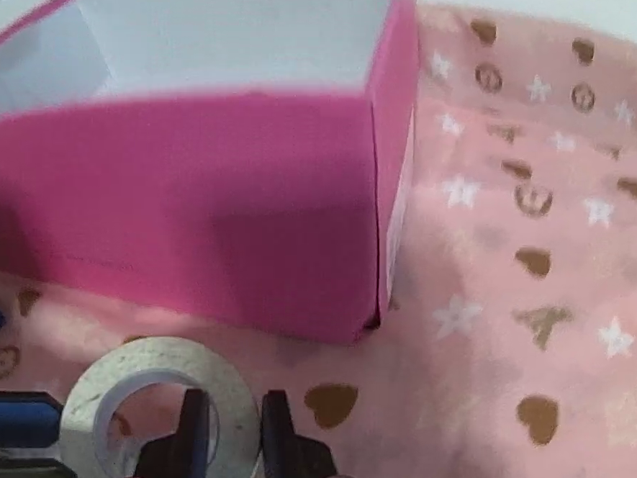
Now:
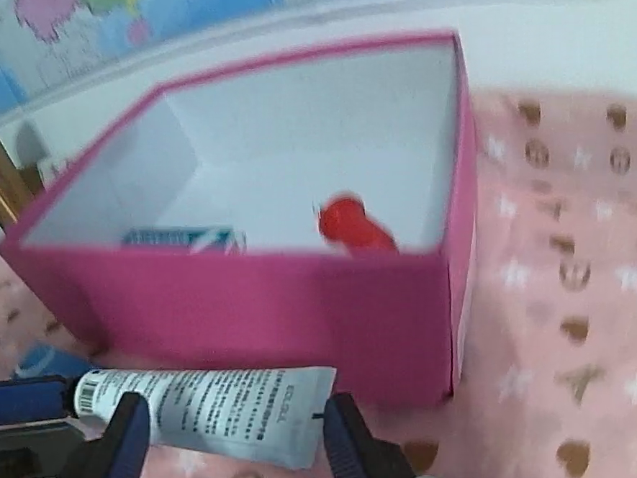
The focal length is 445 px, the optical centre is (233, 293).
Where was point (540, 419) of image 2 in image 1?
[494, 364]
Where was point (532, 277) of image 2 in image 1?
[481, 197]
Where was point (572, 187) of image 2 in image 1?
[528, 116]
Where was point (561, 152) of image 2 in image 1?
[516, 80]
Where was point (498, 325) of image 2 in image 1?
[438, 247]
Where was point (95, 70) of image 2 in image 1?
out of view
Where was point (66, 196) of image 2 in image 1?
out of view
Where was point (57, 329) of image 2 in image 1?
out of view
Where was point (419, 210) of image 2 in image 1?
hidden
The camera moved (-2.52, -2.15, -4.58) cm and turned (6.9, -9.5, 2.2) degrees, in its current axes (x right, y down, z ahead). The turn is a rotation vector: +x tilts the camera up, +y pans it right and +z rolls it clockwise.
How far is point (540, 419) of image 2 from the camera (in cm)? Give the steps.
Match in image 1: (494, 364)
Lens distortion: too large to triangulate
Depth by eye ~ 16.7 cm
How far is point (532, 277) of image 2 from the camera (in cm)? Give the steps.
Match in image 1: (481, 197)
Lens distortion: too large to triangulate
Depth by eye ~ 22.1 cm
